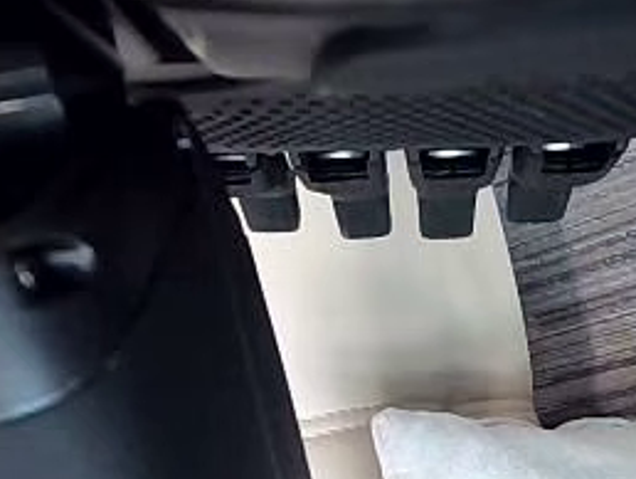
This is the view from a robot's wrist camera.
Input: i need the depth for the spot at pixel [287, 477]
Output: 2.6 in
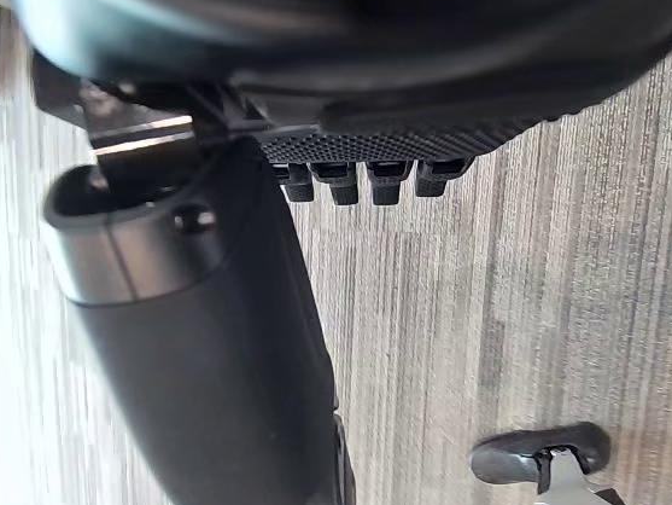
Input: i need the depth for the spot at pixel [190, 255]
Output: 1.9 in
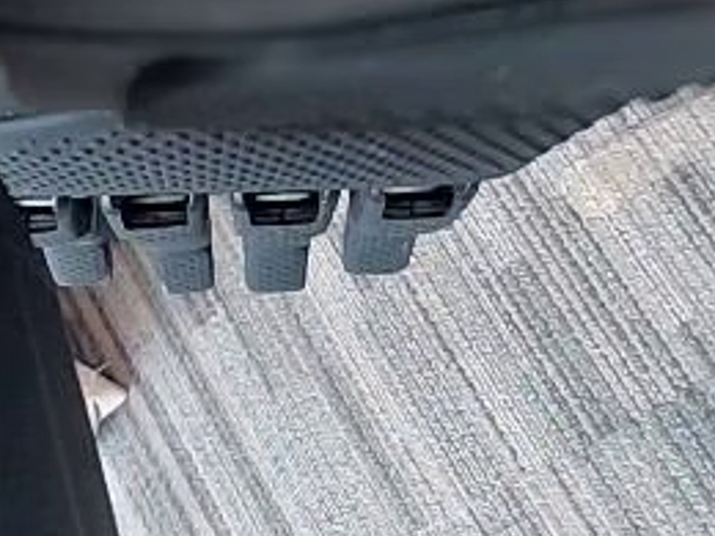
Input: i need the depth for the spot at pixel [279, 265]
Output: 5.7 in
